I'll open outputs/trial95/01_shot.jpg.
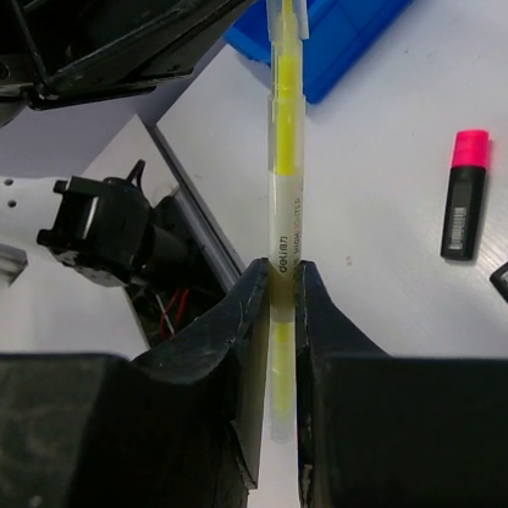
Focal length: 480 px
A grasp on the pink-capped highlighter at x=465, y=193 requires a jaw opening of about 28 millimeters.
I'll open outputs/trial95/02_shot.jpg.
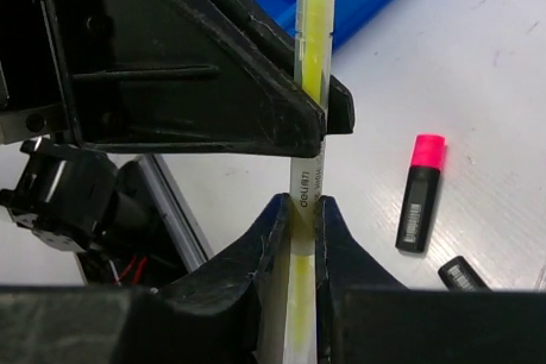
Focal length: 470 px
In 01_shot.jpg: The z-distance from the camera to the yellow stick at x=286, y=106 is 125 millimeters.
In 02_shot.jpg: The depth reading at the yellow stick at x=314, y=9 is 123 millimeters.
